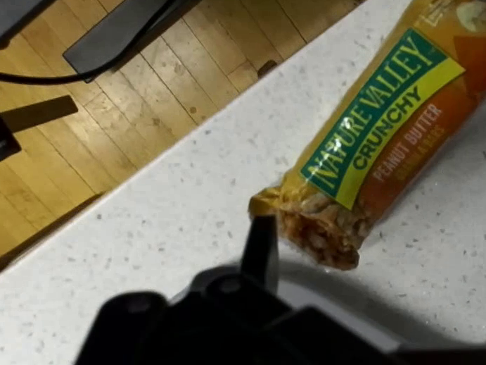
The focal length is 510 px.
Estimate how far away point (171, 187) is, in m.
0.224
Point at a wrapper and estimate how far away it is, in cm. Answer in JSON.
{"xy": [459, 37], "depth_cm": 17.6}
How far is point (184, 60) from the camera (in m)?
1.076
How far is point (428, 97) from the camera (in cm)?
18.3
